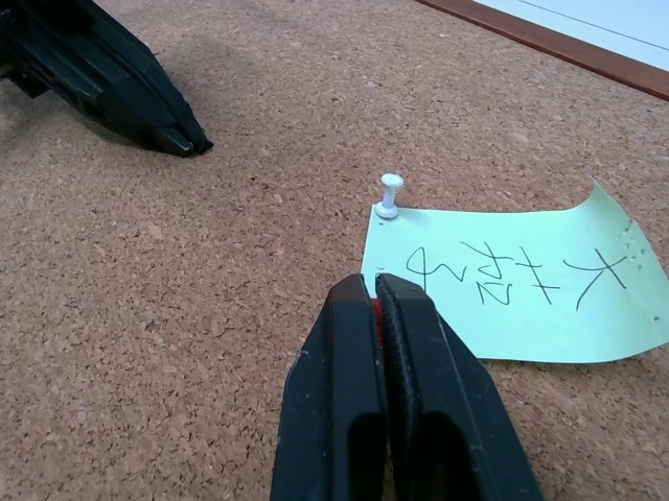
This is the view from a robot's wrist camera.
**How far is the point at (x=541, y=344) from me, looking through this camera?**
101mm, roughly.

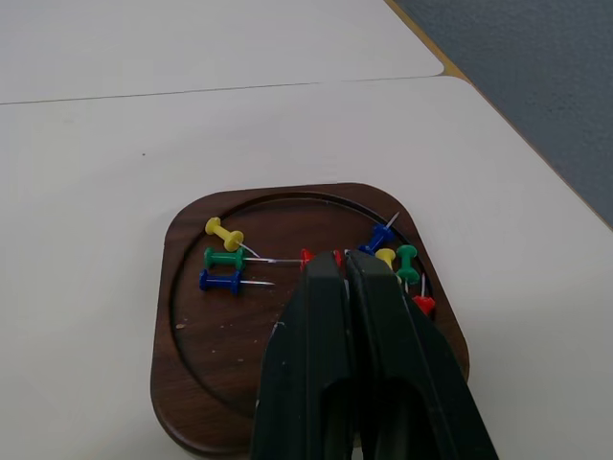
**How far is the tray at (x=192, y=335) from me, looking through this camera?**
131mm, roughly.

